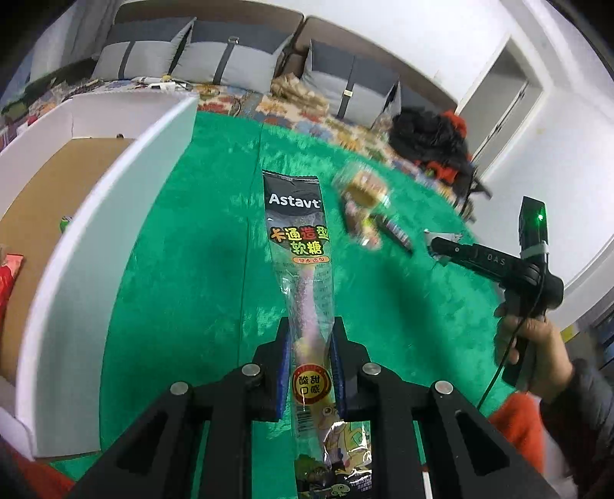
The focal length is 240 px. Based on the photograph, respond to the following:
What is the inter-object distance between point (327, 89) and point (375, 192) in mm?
1026

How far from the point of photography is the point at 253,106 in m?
0.800

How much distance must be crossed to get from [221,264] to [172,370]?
12.4 centimetres

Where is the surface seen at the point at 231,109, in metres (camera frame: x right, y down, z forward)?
(-0.288, -0.567, 0.704)

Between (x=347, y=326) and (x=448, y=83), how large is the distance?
6.465ft

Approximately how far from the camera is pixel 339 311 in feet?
0.877

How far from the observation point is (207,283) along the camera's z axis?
0.733 feet

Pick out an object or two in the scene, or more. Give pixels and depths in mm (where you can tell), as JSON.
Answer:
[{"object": "white box", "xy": [115, 215], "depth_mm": 146}, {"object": "red packet", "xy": [8, 276]}, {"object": "brown cardboard floor", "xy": [50, 200]}, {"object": "green cloth", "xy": [184, 269], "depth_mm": 222}, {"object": "doorway", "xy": [499, 96]}]

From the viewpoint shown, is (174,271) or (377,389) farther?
(174,271)

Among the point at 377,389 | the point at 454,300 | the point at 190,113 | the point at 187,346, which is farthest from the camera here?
the point at 454,300

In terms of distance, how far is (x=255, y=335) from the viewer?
8.36 inches

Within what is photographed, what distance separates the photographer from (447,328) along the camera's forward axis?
328mm

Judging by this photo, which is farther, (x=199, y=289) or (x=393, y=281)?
(x=393, y=281)

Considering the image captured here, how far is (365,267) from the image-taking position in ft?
1.090

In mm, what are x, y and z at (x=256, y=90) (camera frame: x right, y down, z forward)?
(-276, -888, 951)

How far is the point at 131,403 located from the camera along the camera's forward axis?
0.409 ft

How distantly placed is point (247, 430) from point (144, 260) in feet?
0.731

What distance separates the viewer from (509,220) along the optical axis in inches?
61.32
